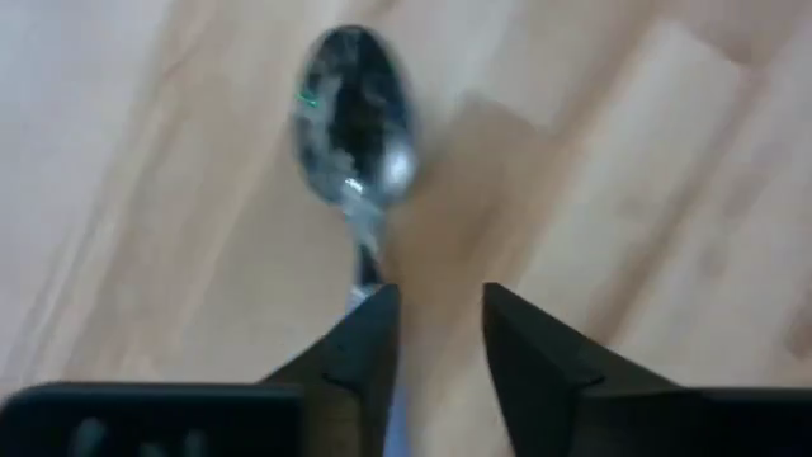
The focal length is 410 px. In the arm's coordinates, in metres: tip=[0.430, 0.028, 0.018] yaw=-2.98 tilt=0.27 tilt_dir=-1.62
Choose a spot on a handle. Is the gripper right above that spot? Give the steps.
Handle: at (368, 269)
Going straight down, the gripper lands at: (436, 286)
Error right in the image ≈ -0.021 m
Error up in the image ≈ 0.006 m
Image right, in the arm's axes = (cos(yaw), sin(yaw)) = (cos(-2.98), sin(-2.98)) = (-0.987, -0.161)
Image up, in the arm's axes = (-sin(yaw), cos(yaw)) = (0.161, -0.987)
Move = error right * image right + error up * image up = -0.021 * (-0.987, -0.161) + 0.006 * (0.161, -0.987) = (0.022, -0.003) m
New position = tip + move = (0.430, 0.028) + (0.022, -0.003) = (0.452, 0.025) m
Length of the move = sqrt(0.022^2 + (-0.003)^2) = 0.022 m
Lined up (within 0.02 m)? 0.022 >= 0.02, so no
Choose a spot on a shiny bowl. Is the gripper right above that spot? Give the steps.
Shiny bowl: at (353, 114)
Going straight down, the gripper lands at: (436, 286)
Error right in the image ≈ -0.025 m
Error up in the image ≈ 0.049 m
Image right, in the arm's axes = (cos(yaw), sin(yaw)) = (cos(-2.98), sin(-2.98)) = (-0.987, -0.161)
Image up, in the arm's axes = (-sin(yaw), cos(yaw)) = (0.161, -0.987)
Move = error right * image right + error up * image up = -0.025 * (-0.987, -0.161) + 0.049 * (0.161, -0.987) = (0.033, -0.044) m
New position = tip + move = (0.430, 0.028) + (0.033, -0.044) = (0.463, -0.016) m
Length of the move = sqrt(0.033^2 + (-0.044)^2) = 0.055 m
Lined up (within 0.02 m)? 0.055 >= 0.02, so no
